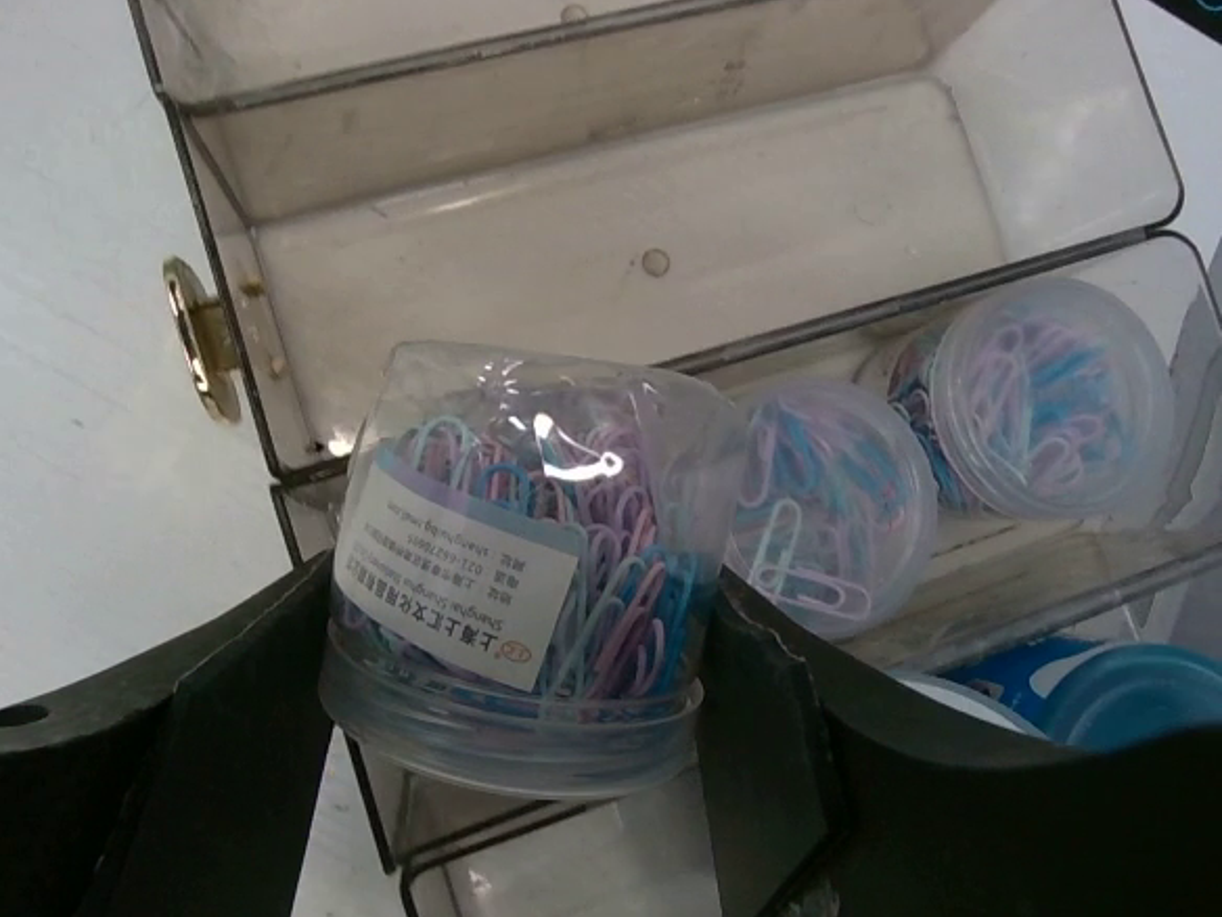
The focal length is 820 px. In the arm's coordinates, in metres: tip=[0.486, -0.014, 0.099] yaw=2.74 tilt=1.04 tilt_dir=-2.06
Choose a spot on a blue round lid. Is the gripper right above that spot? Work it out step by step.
Blue round lid: pixel (1135, 694)
Going straight down, the gripper lands at: (518, 572)
Gap right in the image ≈ 0.136 m
Gap up in the image ≈ -0.025 m
Image right, in the arm's axes = (cos(yaw), sin(yaw)) = (cos(2.74), sin(2.74)) = (-0.920, 0.391)
Image up, in the arm's axes = (-sin(yaw), cos(yaw)) = (-0.391, -0.920)
Move = gap right · image right + gap up · image up = 0.136 · (-0.920, 0.391) + (-0.025) · (-0.391, -0.920) = (-0.115, 0.076) m
New position = tip + move = (0.486, -0.014) + (-0.115, 0.076) = (0.371, 0.062) m
Length of the move = √((-0.115)² + 0.076²) = 0.138 m
Lined up (within 0.02 m)? 0.138 ≥ 0.02, so no
